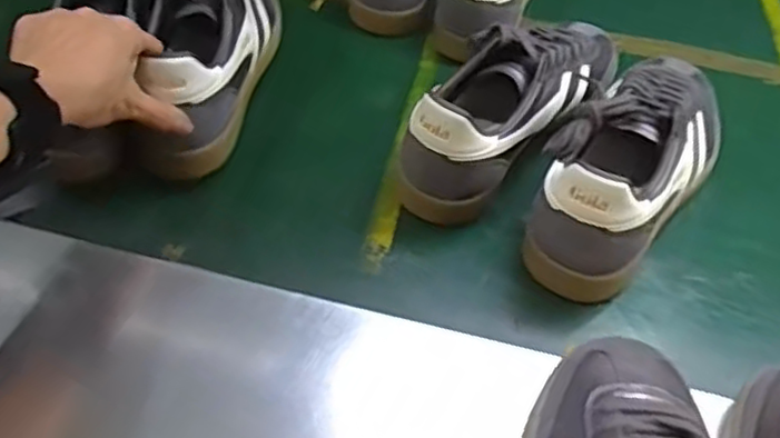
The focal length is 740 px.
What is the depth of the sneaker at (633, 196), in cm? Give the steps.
Opposite edges: (698, 67), (538, 283)
True span across the view ~ 20.4 cm
Span in pixels = sqrt((698 - 538)**2 + (283 - 67)**2) = 269 px
Depth = focal length * true span / span in pixels = 740 * 20.4 / 269 = 56.1 cm
